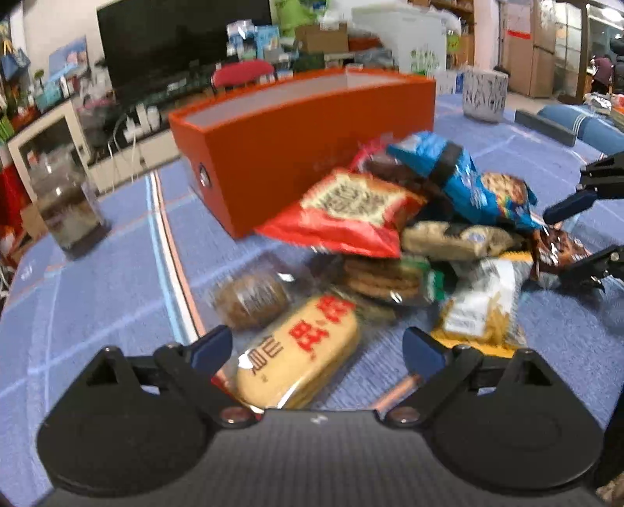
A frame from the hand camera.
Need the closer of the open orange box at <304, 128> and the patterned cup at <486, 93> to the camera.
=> open orange box
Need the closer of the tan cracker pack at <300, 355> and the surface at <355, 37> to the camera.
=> tan cracker pack at <300, 355>
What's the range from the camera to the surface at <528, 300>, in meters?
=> 0.170
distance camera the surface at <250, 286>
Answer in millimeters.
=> 173
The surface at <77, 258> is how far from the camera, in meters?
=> 0.265
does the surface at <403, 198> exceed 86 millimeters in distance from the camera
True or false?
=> True
